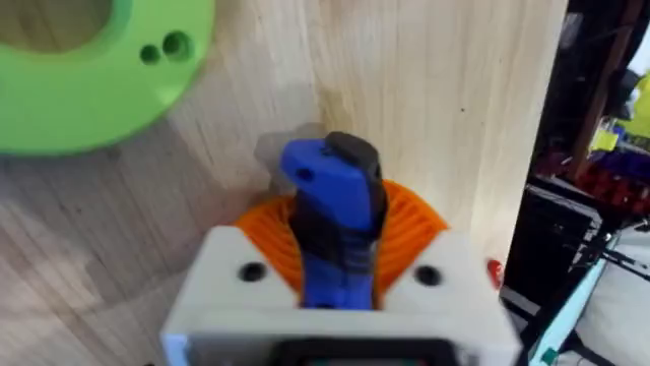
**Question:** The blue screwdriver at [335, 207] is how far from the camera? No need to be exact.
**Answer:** Approximately 16 centimetres

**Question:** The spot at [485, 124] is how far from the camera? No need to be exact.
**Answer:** Approximately 34 centimetres

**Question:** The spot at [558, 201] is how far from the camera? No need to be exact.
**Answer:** Approximately 212 centimetres

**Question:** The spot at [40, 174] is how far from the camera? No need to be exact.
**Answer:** Approximately 12 centimetres

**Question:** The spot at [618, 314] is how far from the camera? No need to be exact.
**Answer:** Approximately 190 centimetres

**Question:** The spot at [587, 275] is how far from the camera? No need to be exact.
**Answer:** Approximately 172 centimetres

